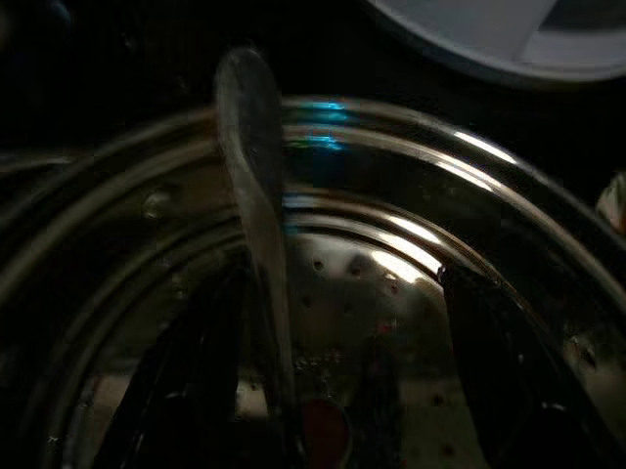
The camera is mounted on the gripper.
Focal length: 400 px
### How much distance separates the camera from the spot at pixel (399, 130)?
Somewhere near 15.7 centimetres.

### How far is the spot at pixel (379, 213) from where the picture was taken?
17.4 centimetres from the camera.

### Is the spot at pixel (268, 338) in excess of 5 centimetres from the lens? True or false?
True.

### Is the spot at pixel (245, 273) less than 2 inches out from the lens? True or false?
False.

